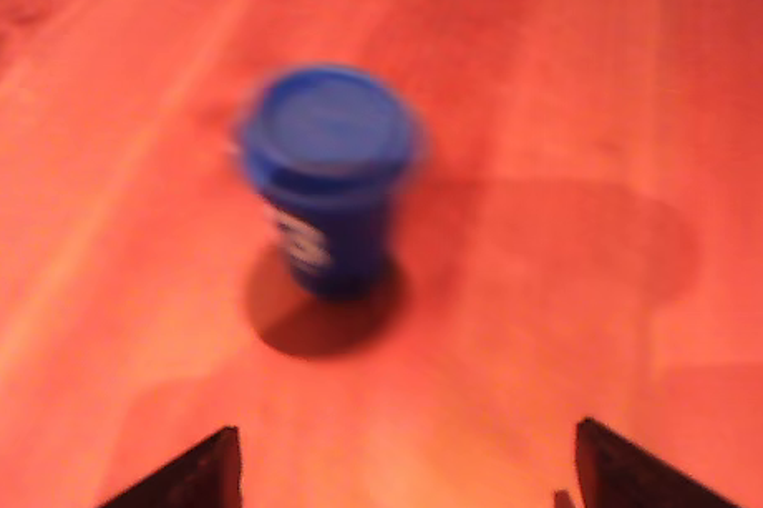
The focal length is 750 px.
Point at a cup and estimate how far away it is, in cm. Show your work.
Pixel: (327, 140)
Endpoints: (242, 157), (394, 197)
Apparent size = √((394 - 242)² + (197 - 157)²) = 157 px
Real size ≈ 2.8 cm
Depth = focal length × real size / apparent size = 750 × 2.8 / 157 = 13.4 cm
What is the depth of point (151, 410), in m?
0.15
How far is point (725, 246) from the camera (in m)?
0.17
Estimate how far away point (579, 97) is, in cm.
20.7
